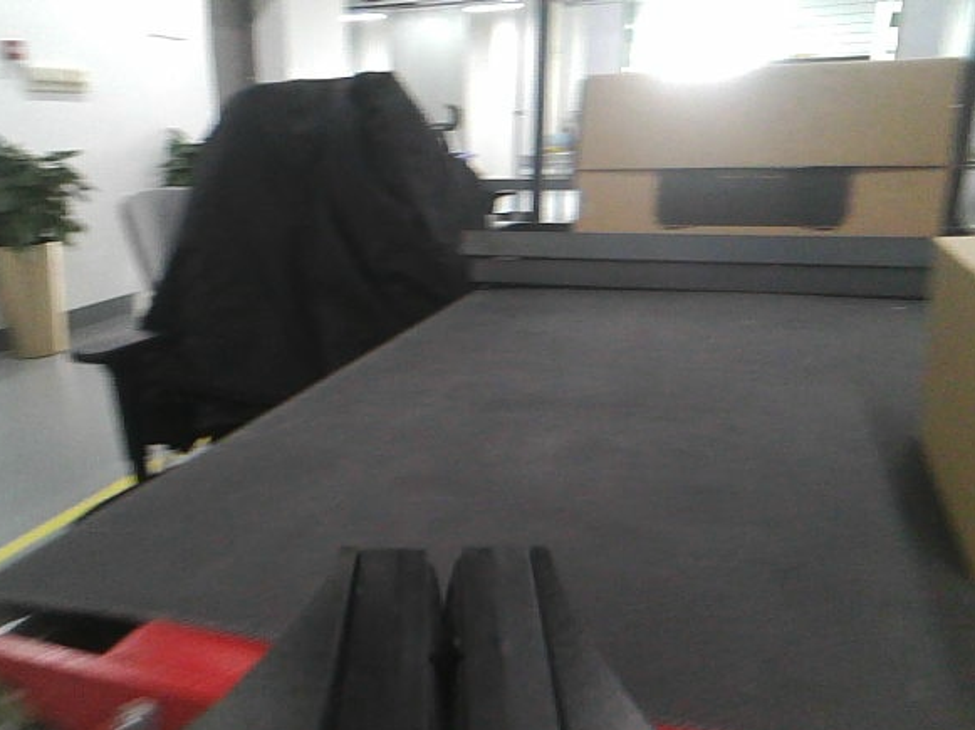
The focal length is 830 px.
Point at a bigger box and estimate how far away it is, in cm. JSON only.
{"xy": [781, 150], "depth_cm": 110.9}
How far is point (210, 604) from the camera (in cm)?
44.4
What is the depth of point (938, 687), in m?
0.36
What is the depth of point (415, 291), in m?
1.43
